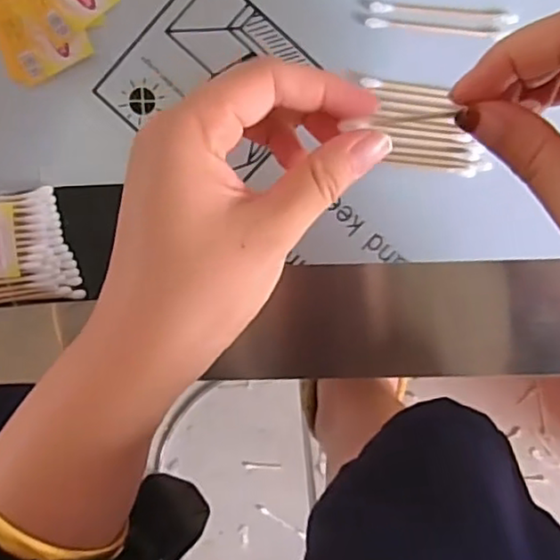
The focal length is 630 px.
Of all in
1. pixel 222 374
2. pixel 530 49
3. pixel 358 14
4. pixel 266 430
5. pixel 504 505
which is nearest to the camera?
pixel 530 49

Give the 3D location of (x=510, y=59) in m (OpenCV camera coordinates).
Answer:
(0.078, -0.075, 0.210)

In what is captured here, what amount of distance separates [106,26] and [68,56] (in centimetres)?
2.5

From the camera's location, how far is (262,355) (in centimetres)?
63.0

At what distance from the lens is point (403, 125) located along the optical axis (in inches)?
12.56

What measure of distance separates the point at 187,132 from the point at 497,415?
0.74 m

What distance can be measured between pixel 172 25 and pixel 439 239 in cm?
17.8

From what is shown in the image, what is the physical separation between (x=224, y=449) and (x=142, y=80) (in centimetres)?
61.5

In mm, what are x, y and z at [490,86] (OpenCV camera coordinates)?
(74, -68, 218)

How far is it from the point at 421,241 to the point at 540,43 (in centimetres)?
14.2

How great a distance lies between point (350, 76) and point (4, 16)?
18.4cm

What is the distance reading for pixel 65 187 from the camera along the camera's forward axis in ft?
1.08

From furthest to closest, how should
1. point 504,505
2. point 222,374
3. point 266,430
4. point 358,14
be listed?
1. point 266,430
2. point 222,374
3. point 358,14
4. point 504,505

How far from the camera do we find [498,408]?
2.788ft

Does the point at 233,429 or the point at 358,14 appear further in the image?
the point at 233,429

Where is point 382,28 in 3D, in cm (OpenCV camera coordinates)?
(5.2, -12.7, 30.9)

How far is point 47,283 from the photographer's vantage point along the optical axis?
0.33 m

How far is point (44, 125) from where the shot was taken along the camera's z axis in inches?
12.73

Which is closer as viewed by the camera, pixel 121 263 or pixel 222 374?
pixel 121 263

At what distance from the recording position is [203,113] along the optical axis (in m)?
0.21

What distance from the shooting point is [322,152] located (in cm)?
22.4

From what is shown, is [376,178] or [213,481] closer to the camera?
[376,178]

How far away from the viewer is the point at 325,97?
229mm
